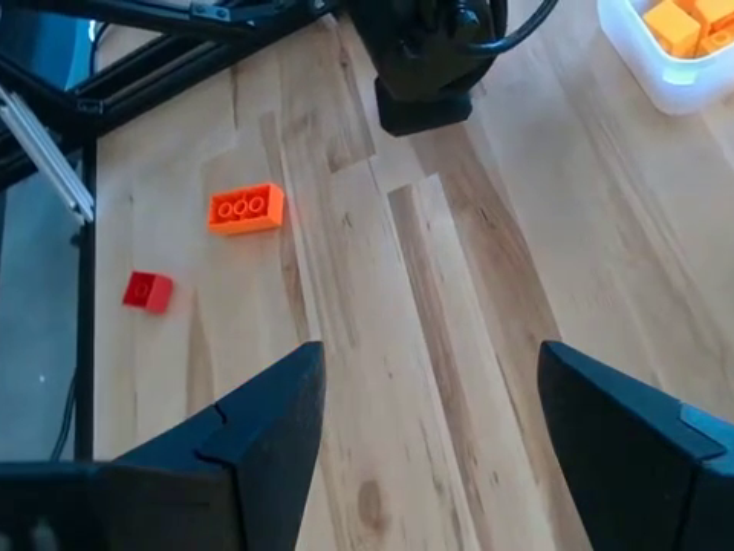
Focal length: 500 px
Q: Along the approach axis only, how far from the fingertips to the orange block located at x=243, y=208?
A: Looks like 32.8 cm.
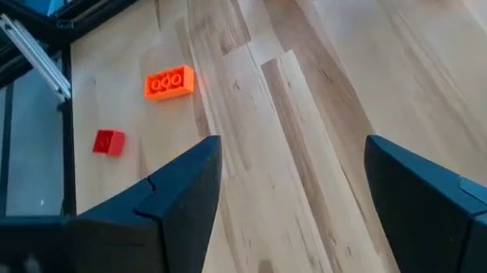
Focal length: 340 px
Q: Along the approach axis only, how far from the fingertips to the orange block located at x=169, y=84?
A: Looks like 31.1 cm.
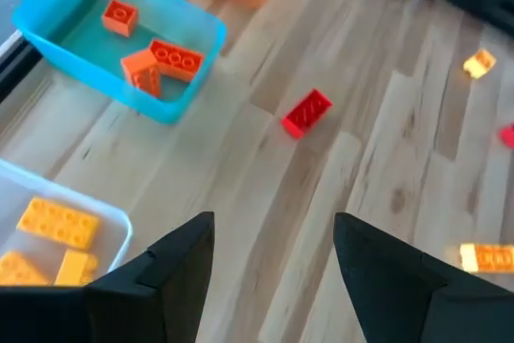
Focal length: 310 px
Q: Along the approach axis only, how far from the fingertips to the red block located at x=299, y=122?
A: Looks like 28.8 cm.
